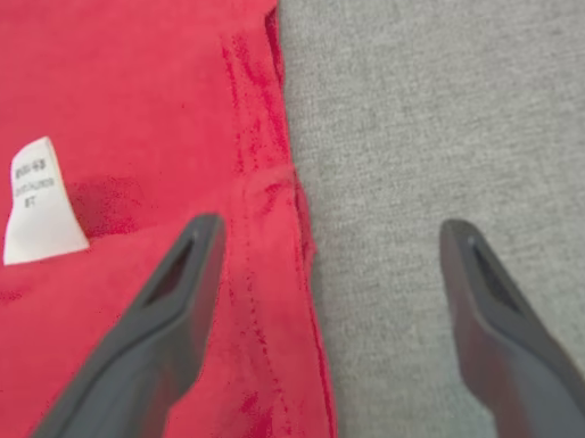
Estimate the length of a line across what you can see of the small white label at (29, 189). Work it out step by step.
Actual size ≈ 3.1 cm
Endpoints: (20, 150), (47, 258)
Apparent size = √((47 − 20)² + (258 − 150)²) = 111 px
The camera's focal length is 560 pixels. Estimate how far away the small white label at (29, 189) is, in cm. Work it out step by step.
Distance from the camera = focal length × actual size / apparent size = 560 × 3.1 / 111 = 15.6 cm
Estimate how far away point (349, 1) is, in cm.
18.9
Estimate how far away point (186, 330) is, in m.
0.082
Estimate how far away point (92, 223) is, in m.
0.166
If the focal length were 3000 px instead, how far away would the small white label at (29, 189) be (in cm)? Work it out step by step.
Distance from the camera = focal length × actual size / apparent size = 3000 × 3.1 / 111 = 83.8 cm
